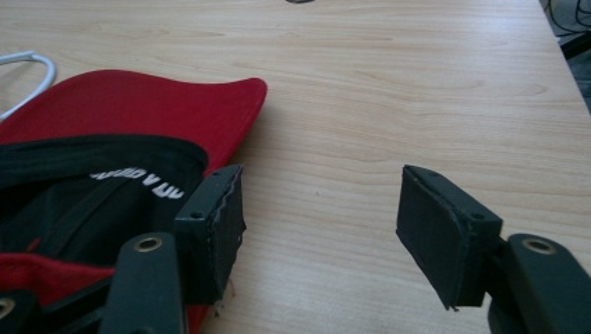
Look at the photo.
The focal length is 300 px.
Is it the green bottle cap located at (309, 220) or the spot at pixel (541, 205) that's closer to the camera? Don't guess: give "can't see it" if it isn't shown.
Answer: can't see it
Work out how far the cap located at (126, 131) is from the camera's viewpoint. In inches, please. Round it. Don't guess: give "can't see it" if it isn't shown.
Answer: 9
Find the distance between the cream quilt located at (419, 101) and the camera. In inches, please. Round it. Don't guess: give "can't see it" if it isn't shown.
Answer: can't see it
